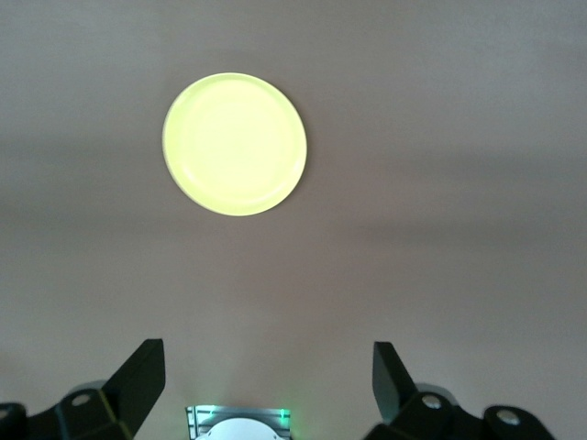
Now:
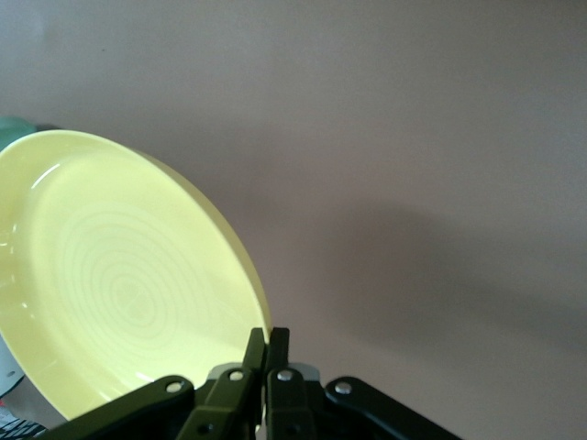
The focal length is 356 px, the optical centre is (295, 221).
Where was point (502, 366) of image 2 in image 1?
[450, 239]
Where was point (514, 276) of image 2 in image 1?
[441, 155]
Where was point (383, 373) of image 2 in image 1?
[355, 286]
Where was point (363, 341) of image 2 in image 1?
[329, 263]
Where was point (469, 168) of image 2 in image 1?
[379, 65]
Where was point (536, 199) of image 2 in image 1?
[442, 79]
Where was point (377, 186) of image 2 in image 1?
[301, 107]
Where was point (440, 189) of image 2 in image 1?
[359, 93]
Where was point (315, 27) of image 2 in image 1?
out of view
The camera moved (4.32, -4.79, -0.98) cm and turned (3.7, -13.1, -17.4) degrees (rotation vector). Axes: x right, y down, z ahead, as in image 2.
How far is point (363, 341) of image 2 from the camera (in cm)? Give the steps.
Match in image 1: (329, 263)
Lens distortion: small
Corrected for the turn = (329, 263) rotated by (-3.7, 13.1, 17.4) degrees = (395, 310)
Parallax in x = 395 - 363 = 32 px
Pixels from centre = 395 - 295 = 100 px
Depth = (focal length * move right - pixels from centre * move ahead) / parallax = (356 * 4.32 - 100 * (-0.98)) / 32 = (1537.92 - (-98)) / 32 = 1635.92 / 32 = 51.1 cm
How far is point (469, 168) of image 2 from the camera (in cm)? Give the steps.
Match in image 1: (379, 65)
Lens distortion: small
Corrected for the turn = (379, 65) rotated by (-3.7, 13.1, 17.4) degrees = (511, 125)
Parallax in y = 125 - 168 = -43 px
Pixels from centre = 125 - 221 = -96 px
Depth = (focal length * move down - pixels from centre * move ahead) / parallax = (356 * (-4.79) - (-96) * (-0.98)) / (-43) = (-1705.24 - 94.08) / (-43) = -1799.32 / (-43) = 41.8 cm
